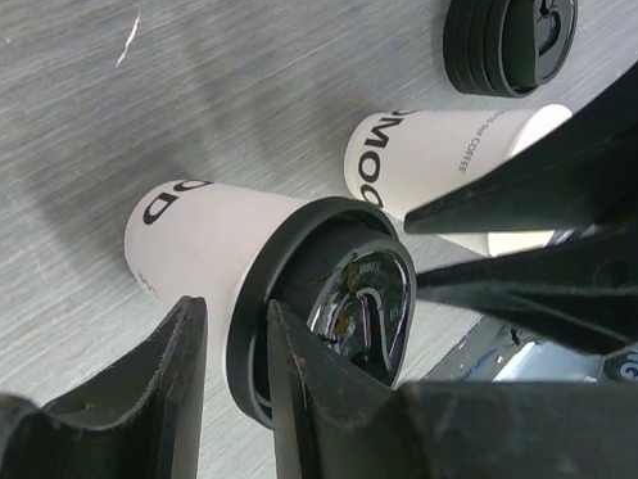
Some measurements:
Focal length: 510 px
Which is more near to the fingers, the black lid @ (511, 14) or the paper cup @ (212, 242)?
paper cup
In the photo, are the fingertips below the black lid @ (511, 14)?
yes
